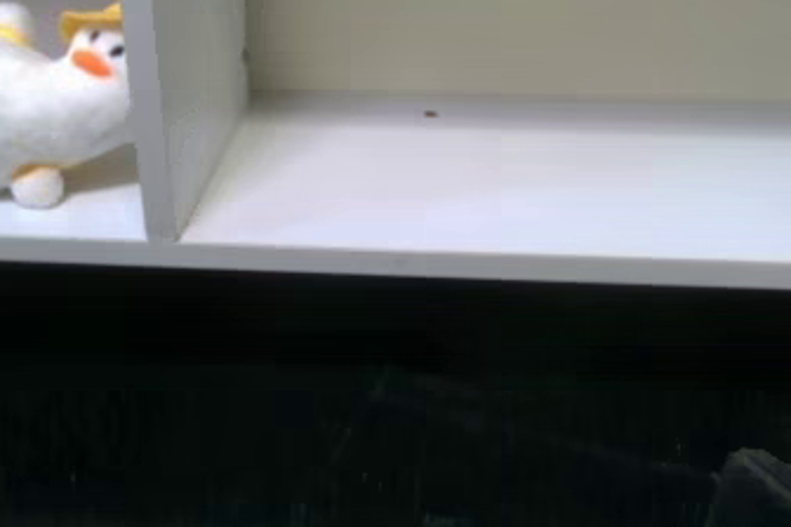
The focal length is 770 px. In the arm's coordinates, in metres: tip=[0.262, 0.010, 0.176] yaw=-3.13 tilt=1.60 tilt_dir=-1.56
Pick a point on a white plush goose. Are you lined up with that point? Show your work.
White plush goose: pixel (1, 107)
Spot straight below the gripper: below the image
Gap right in the image ~ -0.160 m
Gap up in the image ~ 0.248 m
Image right, in the arm's axes = (cos(yaw), sin(yaw)) = (cos(-3.13), sin(-3.13)) = (-1.000, -0.012)
Image up, in the arm's axes = (-sin(yaw), cos(yaw)) = (0.012, -1.000)
Move = gap right * image right + gap up * image up = -0.160 * (-1.000, -0.012) + 0.248 * (0.012, -1.000) = (0.163, -0.246) m
New position = tip + move = (0.262, 0.010) + (0.163, -0.246) = (0.425, -0.236) m
Distance to move = sqrt(0.163**2 + (-0.246)**2) = 0.295 m
Lined up (within 0.02 m)? 0.295 >= 0.02, so no
